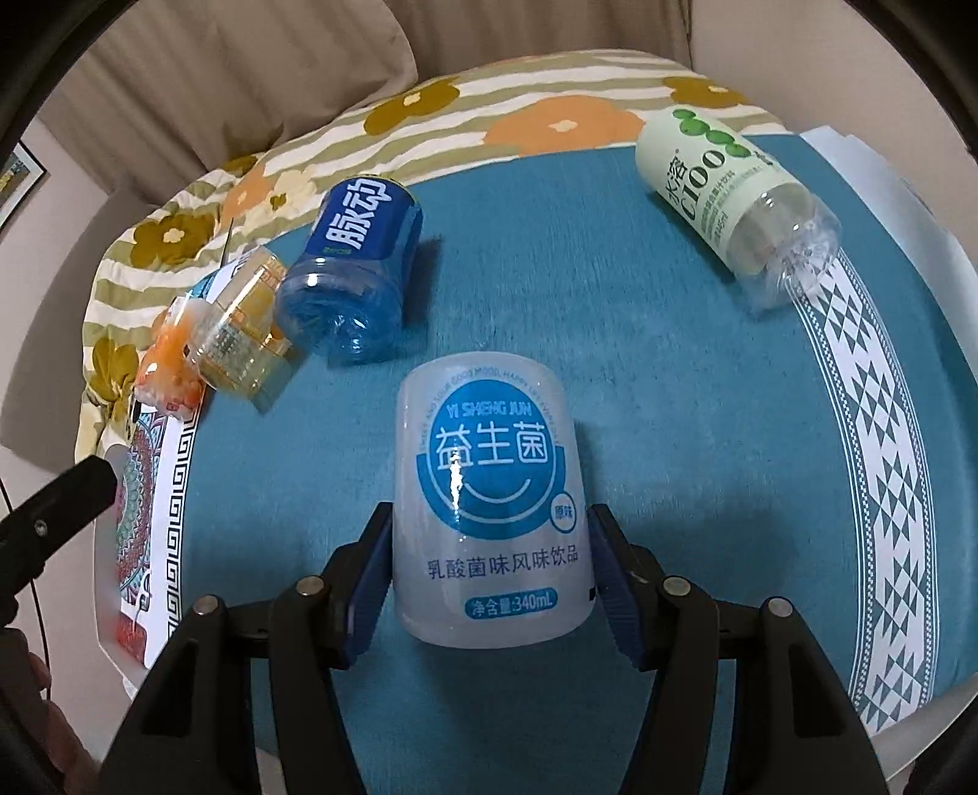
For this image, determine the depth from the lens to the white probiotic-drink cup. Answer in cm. 8.7 centimetres
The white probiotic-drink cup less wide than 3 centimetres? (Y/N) N
